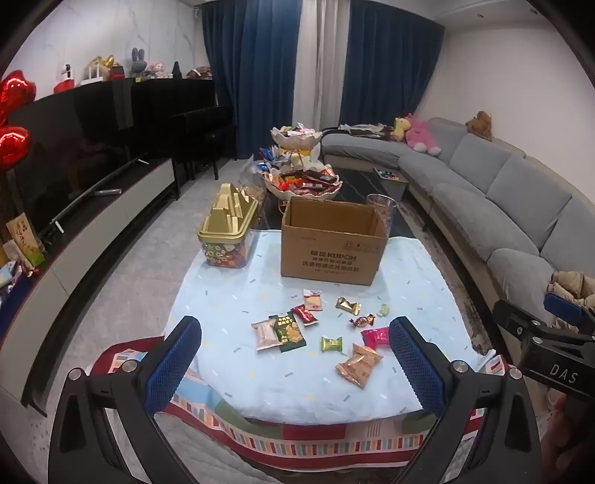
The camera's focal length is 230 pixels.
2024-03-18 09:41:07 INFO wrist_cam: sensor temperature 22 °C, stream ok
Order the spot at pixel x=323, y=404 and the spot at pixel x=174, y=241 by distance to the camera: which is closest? spot at pixel x=323, y=404
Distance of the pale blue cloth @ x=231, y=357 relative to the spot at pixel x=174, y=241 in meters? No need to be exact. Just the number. 1.18
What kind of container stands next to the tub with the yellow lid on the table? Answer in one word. Box
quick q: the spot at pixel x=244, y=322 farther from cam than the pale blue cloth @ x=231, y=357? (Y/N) Y
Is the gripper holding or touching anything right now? No, its two jaws are open with nothing between them.
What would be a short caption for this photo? Gripper facing a living room table of snacks
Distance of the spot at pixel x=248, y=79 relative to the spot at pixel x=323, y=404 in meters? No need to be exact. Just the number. 3.01
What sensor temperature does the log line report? 22 °C
